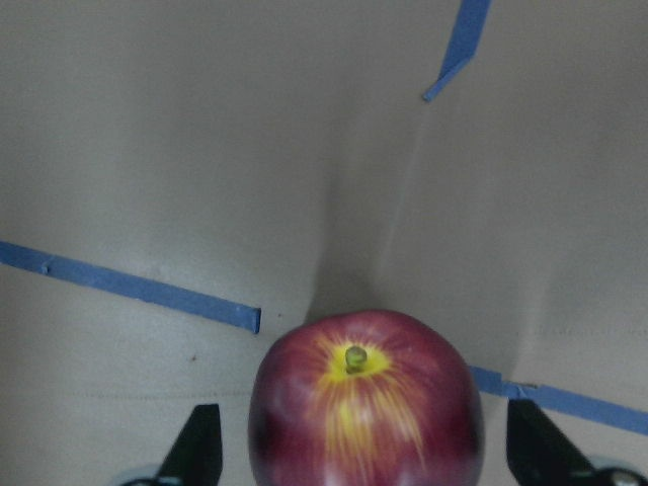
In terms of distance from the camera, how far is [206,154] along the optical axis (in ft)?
0.590

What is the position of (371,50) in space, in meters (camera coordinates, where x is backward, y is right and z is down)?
(-0.167, 0.016, -0.069)

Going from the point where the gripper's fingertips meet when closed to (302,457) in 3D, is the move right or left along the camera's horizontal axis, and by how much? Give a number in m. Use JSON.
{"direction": "left", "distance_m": 0.018}

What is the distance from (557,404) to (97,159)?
8.17 inches

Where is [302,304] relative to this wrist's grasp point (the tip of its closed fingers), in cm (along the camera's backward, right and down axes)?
(-3.0, -2.1, -3.3)

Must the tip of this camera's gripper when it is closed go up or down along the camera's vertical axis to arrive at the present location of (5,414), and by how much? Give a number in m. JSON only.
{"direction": "down", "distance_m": 0.021}

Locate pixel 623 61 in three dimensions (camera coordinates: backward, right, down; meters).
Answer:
(-0.162, 0.103, -0.063)

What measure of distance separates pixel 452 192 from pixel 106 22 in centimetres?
14.2

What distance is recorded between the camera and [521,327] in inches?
7.27

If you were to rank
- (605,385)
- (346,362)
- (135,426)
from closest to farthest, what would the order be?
(346,362) → (605,385) → (135,426)

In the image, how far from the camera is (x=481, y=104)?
0.168 metres

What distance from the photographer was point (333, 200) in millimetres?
180

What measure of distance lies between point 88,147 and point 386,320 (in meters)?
0.132

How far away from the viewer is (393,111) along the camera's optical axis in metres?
0.171

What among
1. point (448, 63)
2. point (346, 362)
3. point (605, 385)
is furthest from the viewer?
point (605, 385)

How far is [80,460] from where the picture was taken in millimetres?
215

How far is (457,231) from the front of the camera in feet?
0.586

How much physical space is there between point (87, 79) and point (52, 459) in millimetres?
170

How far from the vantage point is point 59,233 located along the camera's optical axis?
0.191 meters

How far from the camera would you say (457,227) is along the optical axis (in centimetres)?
17.8

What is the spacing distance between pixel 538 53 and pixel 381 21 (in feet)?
0.183

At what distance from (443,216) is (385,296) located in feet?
0.127

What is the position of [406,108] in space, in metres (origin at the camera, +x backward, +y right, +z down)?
(-0.171, 0.029, -0.049)

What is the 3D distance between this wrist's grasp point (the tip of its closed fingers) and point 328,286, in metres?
0.050

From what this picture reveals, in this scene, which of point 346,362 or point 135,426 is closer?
point 346,362

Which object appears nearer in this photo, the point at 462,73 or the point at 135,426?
the point at 462,73

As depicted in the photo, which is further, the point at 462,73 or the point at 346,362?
the point at 462,73
